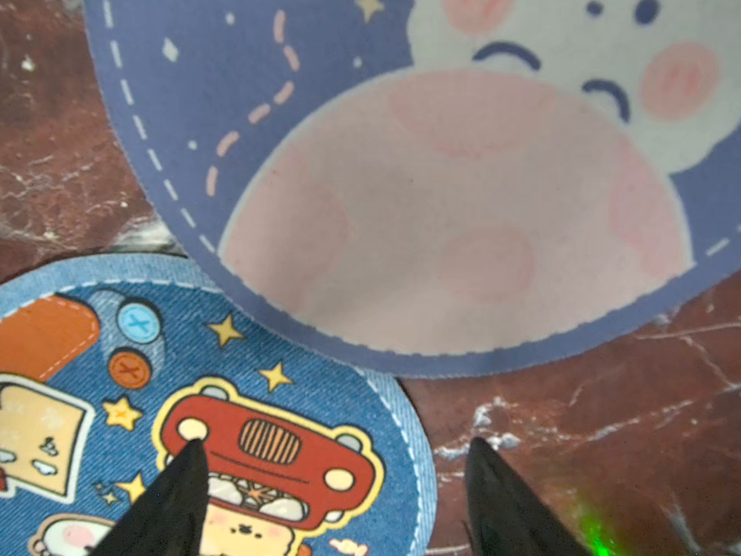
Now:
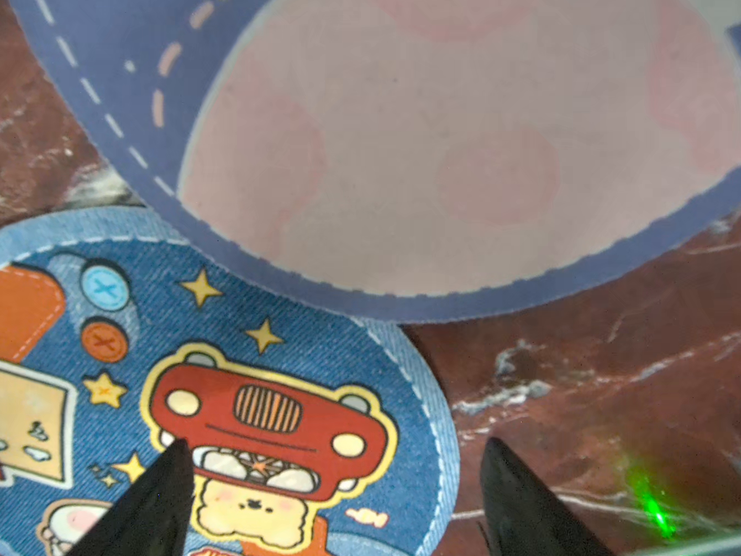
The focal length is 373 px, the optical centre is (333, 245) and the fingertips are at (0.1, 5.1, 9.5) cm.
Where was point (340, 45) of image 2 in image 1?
[369, 149]
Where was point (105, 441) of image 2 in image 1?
[113, 460]
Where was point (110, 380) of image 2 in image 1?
[128, 404]
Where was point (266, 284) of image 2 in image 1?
[284, 333]
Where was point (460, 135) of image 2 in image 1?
[460, 228]
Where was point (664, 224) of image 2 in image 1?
[618, 314]
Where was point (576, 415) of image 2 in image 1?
[539, 467]
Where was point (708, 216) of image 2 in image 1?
[653, 311]
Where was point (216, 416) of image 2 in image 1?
[222, 445]
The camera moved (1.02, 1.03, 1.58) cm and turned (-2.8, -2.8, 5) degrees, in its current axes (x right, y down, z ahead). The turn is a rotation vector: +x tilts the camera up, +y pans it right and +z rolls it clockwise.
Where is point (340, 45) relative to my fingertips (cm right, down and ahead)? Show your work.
Same point in image 1: (369, 149)
Lens distortion: small
Without the rotation = (369, 149) rotated by (2.8, 2.8, -5) degrees = (379, 125)
Disparity in y = 125 − 45 = 80 px
Pixels from centre = 125 − 245 = -120 px
Depth = (focal length × move down − pixels from centre × move ahead) / disparity = (373 × 1.03 − (-120) × 1.58) / 80 = (384.19 − (-189.6)) / 80 = 573.79 / 80 = 7.2 cm
Right of the camera ≈ 0.1 cm
Down from the camera ≈ -3.6 cm
From the fingertips = (right, down, depth) − fingertips = (0.1, -3.6, 7.2) − (0.1, 5.1, 9.5) = (0.0, -8.7, -2.3) cm
If I closed now, would that point be between the fingertips? no
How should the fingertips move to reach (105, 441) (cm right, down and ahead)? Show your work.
Same point in image 1: (113, 460)
Lens distortion: small
Without the rotation = (113, 460) rotated by (2.8, 2.8, -5) degrees = (160, 448)
Disparity in x = 160 − 105 = 55 px
Pixels from centre = 160 − 333 = -173 px
Depth = (focal length × move right − pixels from centre × move ahead) / disparity = (373 × 1.02 − (-173) × 1.58) / 55 = (380.46 − (-273.34)) / 55 = 653.8 / 55 = 11.9 cm
Right of the camera ≈ -7.3 cm
Down from the camera ≈ 5.8 cm
From the fingertips = (right, down, depth) − fingertips = (-7.3, 5.8, 11.9) − (0.1, 5.1, 9.5) = (-7.4, 0.7, 2.4) cm
If I closed now, would that point be between the fingertips? no
